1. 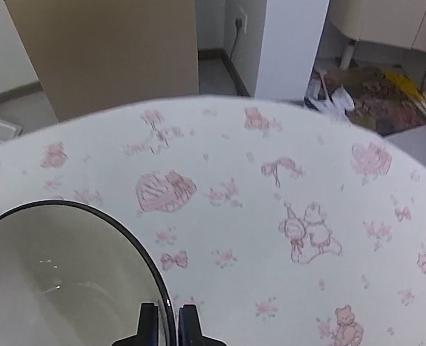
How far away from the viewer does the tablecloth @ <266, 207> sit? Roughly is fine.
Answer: 24cm
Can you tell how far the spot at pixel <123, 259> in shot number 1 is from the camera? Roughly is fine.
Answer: 12cm
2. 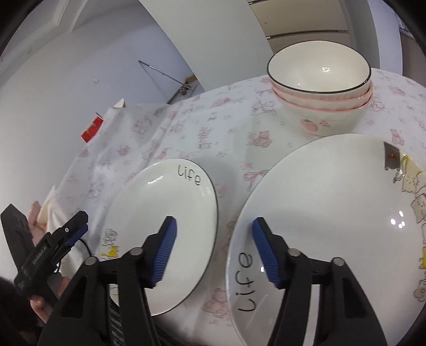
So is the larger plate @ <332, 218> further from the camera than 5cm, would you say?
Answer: Yes
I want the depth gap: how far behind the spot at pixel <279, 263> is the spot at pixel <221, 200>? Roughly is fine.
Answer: 12cm
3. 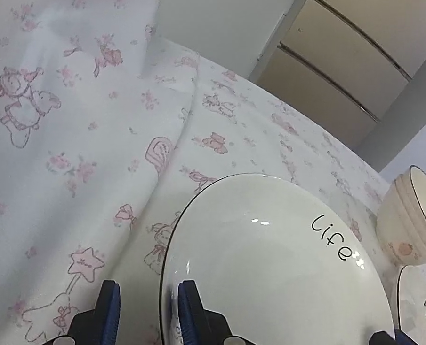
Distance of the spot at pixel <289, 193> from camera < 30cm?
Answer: Yes
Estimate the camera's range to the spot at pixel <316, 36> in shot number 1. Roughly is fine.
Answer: 108cm
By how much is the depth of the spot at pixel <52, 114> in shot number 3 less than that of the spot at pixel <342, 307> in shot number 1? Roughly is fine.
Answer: 5cm
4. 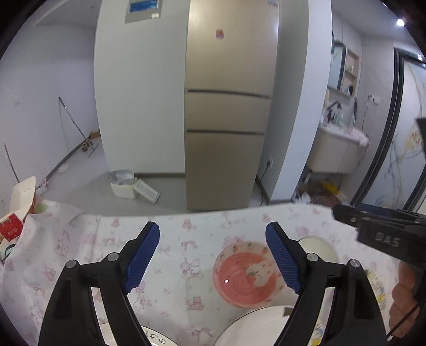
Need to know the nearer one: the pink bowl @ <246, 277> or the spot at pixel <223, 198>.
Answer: The pink bowl @ <246, 277>
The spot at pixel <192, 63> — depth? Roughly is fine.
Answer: 71cm
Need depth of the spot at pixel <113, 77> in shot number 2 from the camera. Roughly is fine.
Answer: 183cm
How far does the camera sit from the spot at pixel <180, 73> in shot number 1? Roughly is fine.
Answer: 103cm
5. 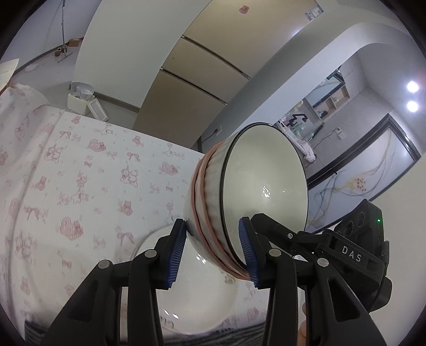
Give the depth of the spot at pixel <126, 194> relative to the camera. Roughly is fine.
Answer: 30cm
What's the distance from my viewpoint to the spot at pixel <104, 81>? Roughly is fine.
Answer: 114cm
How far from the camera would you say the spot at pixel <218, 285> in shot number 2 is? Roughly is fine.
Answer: 13cm
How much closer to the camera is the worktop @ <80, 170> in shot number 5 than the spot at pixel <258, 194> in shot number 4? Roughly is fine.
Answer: 138cm
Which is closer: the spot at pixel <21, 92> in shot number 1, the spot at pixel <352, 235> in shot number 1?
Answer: The spot at pixel <352, 235> in shot number 1
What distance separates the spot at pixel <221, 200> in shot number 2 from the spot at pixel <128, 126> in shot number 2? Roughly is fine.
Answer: 32cm
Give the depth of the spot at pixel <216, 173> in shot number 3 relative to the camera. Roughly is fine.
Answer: 24cm
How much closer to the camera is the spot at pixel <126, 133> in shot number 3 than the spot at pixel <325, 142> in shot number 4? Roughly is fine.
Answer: 94cm
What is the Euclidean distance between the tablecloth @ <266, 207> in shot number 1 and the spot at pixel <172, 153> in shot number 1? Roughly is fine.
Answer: 9cm
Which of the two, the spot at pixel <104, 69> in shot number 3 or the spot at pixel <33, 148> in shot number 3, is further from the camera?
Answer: The spot at pixel <104, 69> in shot number 3
